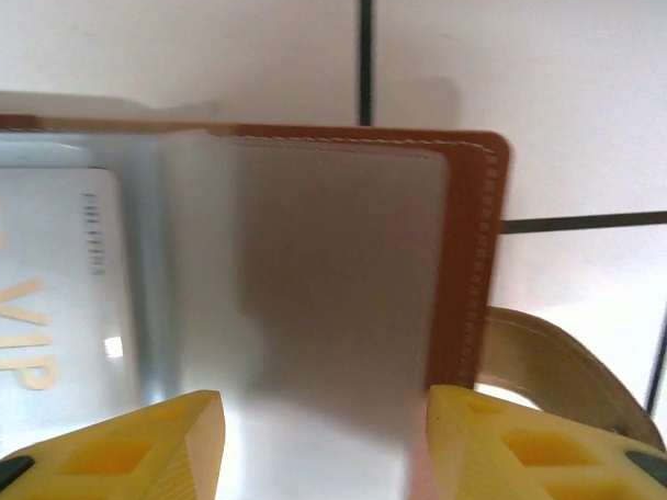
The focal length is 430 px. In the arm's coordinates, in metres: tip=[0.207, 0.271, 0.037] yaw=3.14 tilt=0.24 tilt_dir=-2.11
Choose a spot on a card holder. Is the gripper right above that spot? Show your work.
Card holder: at (468, 261)
Where the gripper would land: (316, 376)
Offset right in the picture ≈ 0.034 m
Offset up in the picture ≈ 0.029 m
Picture right, in the arm's axes = (cos(yaw), sin(yaw)) = (cos(3.14), sin(3.14)) = (-1.000, 0.002)
Picture up, in the arm's axes = (-sin(yaw), cos(yaw)) = (-0.002, -1.000)
Move = offset right × picture right + offset up × picture up = 0.034 × (-1.000, 0.002) + 0.029 × (-0.002, -1.000) = (-0.034, -0.029) m
Target = tip + move = (0.207, 0.271) + (-0.034, -0.029) = (0.173, 0.242) m
Distance to move = √((-0.034)² + (-0.029)²) = 0.045 m
Lined up (within 0.02 m)? 0.045 ≥ 0.02, so no
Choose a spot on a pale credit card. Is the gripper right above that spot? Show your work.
Pale credit card: at (42, 298)
Where the gripper would land: (316, 376)
Offset right in the picture ≈ -0.059 m
Offset up in the picture ≈ 0.026 m
Picture right, in the arm's axes = (cos(yaw), sin(yaw)) = (cos(3.14), sin(3.14)) = (-1.000, 0.002)
Picture up, in the arm's axes = (-sin(yaw), cos(yaw)) = (-0.002, -1.000)
Move = offset right × picture right + offset up × picture up = -0.059 × (-1.000, 0.002) + 0.026 × (-0.002, -1.000) = (0.059, -0.026) m
Target = tip + move = (0.207, 0.271) + (0.059, -0.026) = (0.266, 0.245) m
Distance to move = √(0.059² + (-0.026)²) = 0.064 m
Lined up (within 0.02 m)? 0.064 ≥ 0.02, so no
